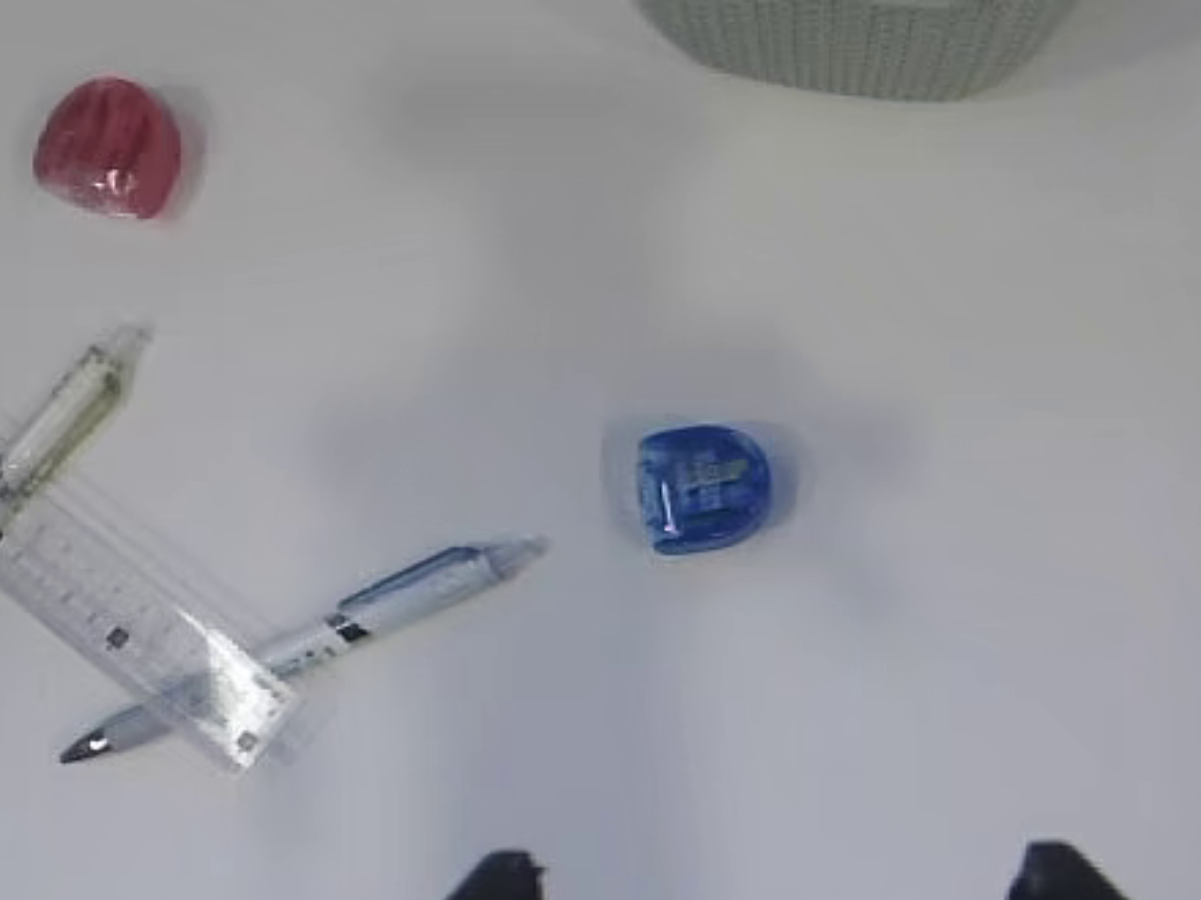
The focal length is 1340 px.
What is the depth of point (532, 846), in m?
0.402
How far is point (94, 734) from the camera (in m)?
0.401
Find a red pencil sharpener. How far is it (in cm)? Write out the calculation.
Location: (108, 143)
Edge pixels: (86, 209), (146, 89)
Apparent span = sqrt((146 - 86)**2 + (209 - 89)**2) = 134 px
Physical span ~ 4.1 cm
Depth = focal length * physical span / apparent span = 1340 * 4.1 / 134 = 41.0 cm
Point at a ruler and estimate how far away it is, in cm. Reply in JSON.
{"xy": [77, 581], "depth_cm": 41.3}
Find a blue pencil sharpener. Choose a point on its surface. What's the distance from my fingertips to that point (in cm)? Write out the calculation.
Where the fingertips would meet: at (765, 886), depth ~ 12.1 cm
Blue pencil sharpener: at (698, 491), depth ~ 39.9 cm
Ahead = object depth - fingertip depth = 39.9 - 12.1 = 27.8 cm
Right of the fingertips ~ -2.3 cm
Down from the fingertips ~ -5.9 cm
Straight-line distance = sqrt(ahead**2 + right**2 + down**2) = sqrt(27.8**2 + (-2.3)**2 + (-5.9)**2) = 28.5 cm
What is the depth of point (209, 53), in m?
0.439
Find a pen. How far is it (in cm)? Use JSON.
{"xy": [313, 649], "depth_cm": 40.2}
